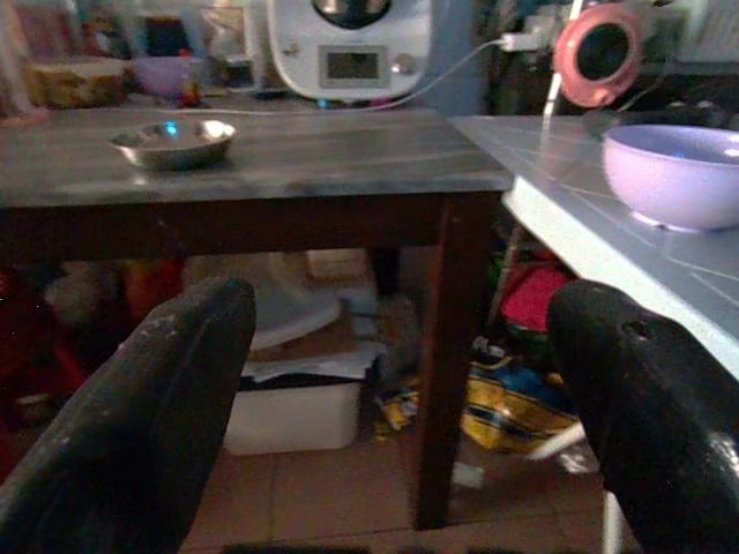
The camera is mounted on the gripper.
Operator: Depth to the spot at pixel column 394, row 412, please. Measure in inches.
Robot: 39.5 in
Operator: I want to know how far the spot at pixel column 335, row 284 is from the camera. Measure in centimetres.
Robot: 104.0 cm
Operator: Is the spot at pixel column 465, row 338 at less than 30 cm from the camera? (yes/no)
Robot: No
